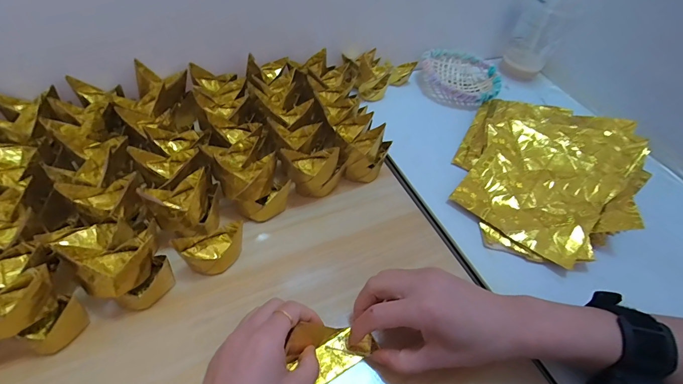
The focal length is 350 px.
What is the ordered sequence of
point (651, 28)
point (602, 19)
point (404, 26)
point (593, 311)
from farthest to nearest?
point (404, 26), point (602, 19), point (651, 28), point (593, 311)

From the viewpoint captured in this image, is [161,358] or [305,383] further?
[161,358]

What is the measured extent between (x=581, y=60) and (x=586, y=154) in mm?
236

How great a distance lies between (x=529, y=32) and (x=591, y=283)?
0.422 metres

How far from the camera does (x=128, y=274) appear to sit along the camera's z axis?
269 millimetres

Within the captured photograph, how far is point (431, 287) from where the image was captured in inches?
10.32

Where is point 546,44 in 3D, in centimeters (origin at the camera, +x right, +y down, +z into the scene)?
(33.8, -24.3, 57.9)

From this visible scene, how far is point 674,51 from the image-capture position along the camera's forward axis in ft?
1.246

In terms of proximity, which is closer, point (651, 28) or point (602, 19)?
point (651, 28)

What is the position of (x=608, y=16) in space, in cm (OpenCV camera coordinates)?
(32.9, -21.5, 43.2)

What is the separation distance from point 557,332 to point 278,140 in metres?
0.296

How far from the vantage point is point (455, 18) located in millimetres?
665

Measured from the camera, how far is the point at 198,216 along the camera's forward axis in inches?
12.88

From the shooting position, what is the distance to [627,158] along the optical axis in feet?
1.383

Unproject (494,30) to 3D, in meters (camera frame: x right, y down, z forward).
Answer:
(0.270, -0.285, 0.620)

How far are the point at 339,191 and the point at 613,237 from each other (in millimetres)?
304

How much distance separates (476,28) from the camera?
0.644 m

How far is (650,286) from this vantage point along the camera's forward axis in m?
0.387

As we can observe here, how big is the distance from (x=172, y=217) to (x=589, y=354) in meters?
0.350

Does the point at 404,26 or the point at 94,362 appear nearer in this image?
the point at 94,362

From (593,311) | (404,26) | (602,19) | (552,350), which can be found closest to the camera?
(552,350)

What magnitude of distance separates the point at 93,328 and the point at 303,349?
17.1 centimetres

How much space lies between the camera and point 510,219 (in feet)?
1.260
